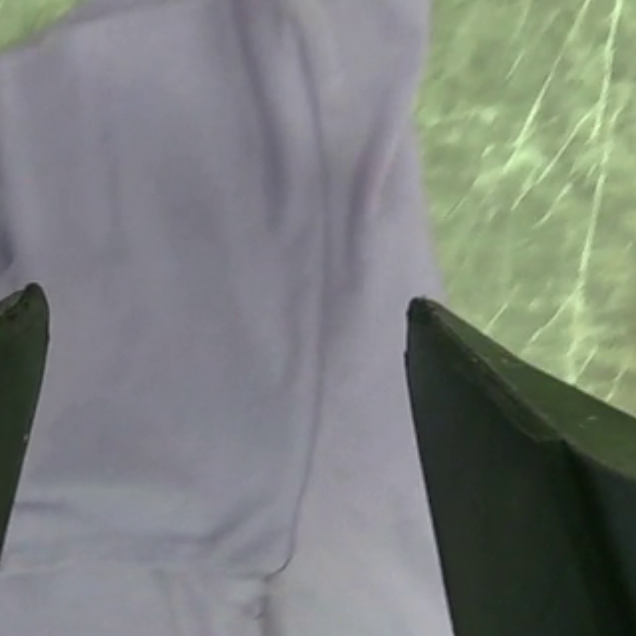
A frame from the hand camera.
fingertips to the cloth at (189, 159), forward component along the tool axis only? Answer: ~10.9 cm
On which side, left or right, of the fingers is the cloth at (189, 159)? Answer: left
